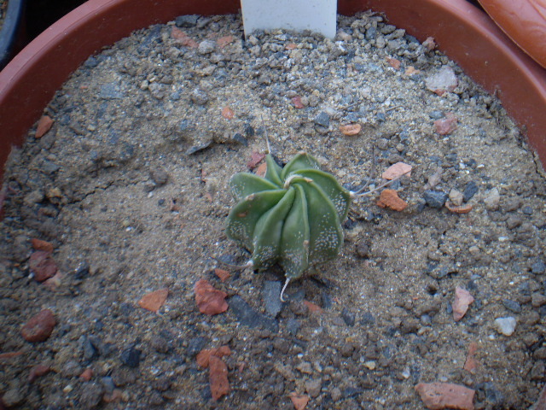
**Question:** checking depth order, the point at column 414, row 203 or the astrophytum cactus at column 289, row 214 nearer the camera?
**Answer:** The astrophytum cactus at column 289, row 214.

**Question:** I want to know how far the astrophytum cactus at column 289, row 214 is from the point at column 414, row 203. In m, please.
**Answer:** 0.038m.

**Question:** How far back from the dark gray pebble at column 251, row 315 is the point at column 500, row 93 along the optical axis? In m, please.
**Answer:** 0.025m.

